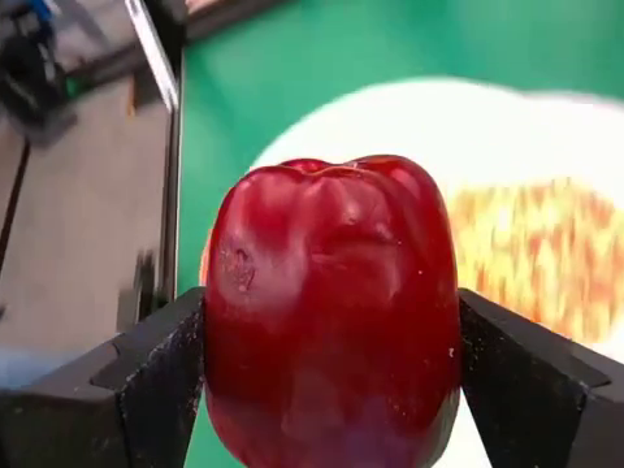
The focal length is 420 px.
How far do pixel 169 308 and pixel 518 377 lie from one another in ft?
0.226

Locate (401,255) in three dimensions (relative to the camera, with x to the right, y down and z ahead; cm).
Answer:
(1.7, 0.4, 8.4)

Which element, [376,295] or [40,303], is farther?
[40,303]

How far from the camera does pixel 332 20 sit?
0.610 m

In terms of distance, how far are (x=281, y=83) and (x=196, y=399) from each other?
0.533m

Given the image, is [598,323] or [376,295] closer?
[376,295]

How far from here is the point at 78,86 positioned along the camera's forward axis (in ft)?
2.289

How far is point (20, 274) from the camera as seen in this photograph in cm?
181.9

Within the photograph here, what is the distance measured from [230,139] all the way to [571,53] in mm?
391

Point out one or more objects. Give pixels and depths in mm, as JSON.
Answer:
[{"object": "white plate", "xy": [386, 117], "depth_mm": 464}]

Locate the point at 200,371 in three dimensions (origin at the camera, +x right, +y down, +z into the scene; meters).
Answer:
(-0.027, 0.033, 0.098)

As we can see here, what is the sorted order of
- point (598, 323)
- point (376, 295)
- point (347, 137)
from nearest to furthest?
point (376, 295) < point (598, 323) < point (347, 137)

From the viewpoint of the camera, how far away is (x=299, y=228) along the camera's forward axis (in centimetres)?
8.4

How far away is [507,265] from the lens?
11.46 inches

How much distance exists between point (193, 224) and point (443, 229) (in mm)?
429

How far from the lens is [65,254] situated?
5.849 ft

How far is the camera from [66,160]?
2.141 meters

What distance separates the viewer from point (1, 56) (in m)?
0.507
